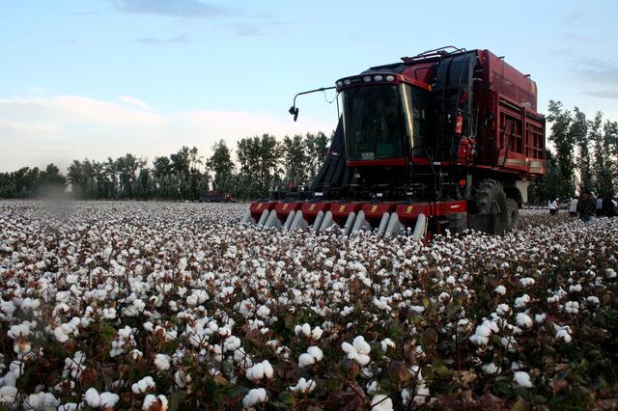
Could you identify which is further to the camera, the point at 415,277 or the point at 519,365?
the point at 415,277

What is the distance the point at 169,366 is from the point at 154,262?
3.84m

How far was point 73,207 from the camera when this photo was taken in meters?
6.46

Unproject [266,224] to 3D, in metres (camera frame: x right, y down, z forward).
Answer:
(-0.97, 0.42, 12.44)

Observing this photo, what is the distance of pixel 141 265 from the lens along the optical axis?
591cm

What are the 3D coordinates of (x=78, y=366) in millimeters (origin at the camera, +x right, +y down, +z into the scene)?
(-1181, 824, 2828)

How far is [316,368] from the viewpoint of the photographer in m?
2.84

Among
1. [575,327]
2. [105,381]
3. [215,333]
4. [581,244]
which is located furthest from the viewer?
[581,244]

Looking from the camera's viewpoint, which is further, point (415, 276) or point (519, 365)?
point (415, 276)

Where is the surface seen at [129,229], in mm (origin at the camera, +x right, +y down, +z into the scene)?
(-3544, 468, 10914)

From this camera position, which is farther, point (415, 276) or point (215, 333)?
point (415, 276)

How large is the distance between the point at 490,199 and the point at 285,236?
226 inches

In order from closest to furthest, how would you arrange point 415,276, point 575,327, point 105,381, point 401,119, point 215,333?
point 105,381, point 215,333, point 575,327, point 415,276, point 401,119

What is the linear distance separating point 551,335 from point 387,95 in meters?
8.77

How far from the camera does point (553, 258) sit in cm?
827

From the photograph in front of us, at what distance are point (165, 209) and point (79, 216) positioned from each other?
8931mm

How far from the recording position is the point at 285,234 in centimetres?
1019

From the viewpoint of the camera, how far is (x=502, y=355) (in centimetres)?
322

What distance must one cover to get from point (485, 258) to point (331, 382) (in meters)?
6.03

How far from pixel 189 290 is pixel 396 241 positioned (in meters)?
4.33

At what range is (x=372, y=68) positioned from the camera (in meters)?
14.2

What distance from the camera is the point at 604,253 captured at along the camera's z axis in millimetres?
8836

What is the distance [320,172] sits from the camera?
13961mm
